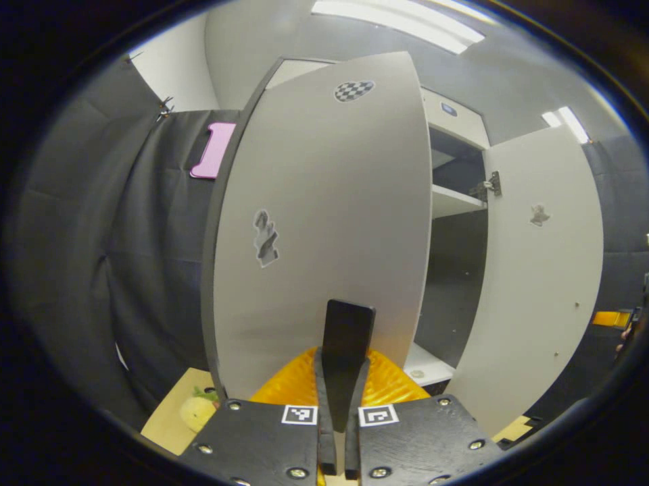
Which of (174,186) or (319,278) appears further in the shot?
(174,186)

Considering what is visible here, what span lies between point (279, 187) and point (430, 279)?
0.419 metres

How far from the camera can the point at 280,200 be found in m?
0.138

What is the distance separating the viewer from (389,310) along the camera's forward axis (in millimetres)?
118

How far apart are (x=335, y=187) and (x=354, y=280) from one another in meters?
0.064

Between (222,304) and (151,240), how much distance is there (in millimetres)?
604

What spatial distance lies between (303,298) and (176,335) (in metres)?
0.714

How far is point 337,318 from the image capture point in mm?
117

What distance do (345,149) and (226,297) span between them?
0.144 metres

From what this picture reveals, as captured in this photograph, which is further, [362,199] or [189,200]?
[189,200]

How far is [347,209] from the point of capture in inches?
4.88

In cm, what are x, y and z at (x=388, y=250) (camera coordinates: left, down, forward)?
(-3.6, 0.5, 11.8)

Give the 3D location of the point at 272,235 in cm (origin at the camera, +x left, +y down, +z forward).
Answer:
(3.4, -0.5, 13.8)

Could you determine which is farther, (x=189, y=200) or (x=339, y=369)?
(x=189, y=200)

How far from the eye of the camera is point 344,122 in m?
0.127

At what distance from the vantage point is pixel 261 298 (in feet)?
0.458

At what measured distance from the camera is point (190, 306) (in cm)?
57.1

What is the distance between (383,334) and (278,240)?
95 mm

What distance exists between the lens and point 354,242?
0.401ft

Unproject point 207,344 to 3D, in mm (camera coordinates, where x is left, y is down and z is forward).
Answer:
(101, 98, 147)

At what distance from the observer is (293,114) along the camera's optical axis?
0.139 metres
